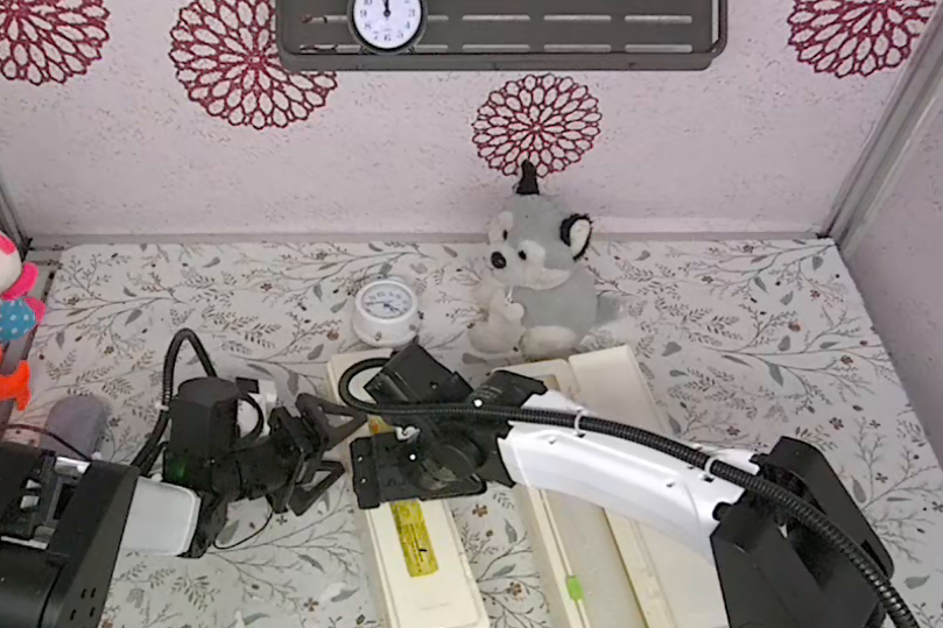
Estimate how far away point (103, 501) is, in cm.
53.6
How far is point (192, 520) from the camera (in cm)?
72.3
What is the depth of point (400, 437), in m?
0.829
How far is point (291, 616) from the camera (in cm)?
89.6
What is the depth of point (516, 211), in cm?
98.6
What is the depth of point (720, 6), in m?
0.932
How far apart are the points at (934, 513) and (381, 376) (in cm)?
68.2
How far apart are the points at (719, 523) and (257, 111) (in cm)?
81.9
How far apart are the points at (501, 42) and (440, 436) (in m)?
0.488
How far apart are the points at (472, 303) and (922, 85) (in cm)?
61.1
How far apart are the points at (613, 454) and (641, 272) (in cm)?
67.6
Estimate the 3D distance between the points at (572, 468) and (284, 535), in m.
0.448
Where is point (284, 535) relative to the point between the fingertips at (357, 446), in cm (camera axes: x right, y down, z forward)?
-8.0, 9.8, 0.1
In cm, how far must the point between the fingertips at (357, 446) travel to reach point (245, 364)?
22.8
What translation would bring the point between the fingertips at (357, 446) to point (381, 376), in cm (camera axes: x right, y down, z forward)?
2.9, -9.1, -22.0
